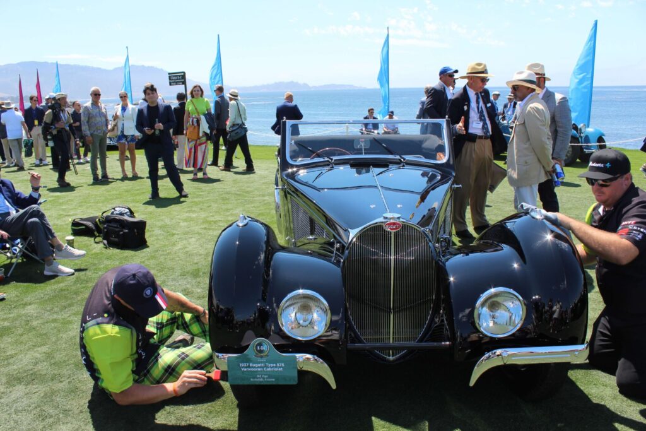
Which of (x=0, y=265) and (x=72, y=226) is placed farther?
(x=72, y=226)

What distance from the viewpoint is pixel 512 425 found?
2.77 metres

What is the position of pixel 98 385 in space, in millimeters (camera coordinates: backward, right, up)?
(-3186, -1462, -1110)

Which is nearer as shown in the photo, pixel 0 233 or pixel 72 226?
pixel 0 233

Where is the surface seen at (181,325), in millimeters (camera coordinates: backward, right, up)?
(-3535, -1024, -794)

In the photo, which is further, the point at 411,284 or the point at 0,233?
the point at 0,233

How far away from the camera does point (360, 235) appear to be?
120 inches

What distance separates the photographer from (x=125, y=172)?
11258mm

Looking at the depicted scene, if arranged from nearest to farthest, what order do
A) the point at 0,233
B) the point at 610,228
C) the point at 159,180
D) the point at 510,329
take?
the point at 510,329 < the point at 610,228 < the point at 0,233 < the point at 159,180

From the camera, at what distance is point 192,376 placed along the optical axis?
2.83 m

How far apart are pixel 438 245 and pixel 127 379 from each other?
7.25 ft

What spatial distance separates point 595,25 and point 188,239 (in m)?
14.4

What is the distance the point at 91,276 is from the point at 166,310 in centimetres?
248

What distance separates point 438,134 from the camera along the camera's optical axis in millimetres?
4785

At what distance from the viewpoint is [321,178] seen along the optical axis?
4.13 metres

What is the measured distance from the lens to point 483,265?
9.73 feet

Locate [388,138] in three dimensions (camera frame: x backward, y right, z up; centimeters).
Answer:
(-482, 64, 76)

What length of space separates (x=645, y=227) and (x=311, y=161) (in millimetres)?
2643

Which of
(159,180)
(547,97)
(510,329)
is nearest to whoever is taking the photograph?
(510,329)

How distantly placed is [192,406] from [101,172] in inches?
393

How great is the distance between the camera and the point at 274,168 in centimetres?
1249

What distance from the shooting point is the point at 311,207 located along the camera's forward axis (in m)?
3.78

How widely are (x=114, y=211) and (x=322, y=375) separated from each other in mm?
4879
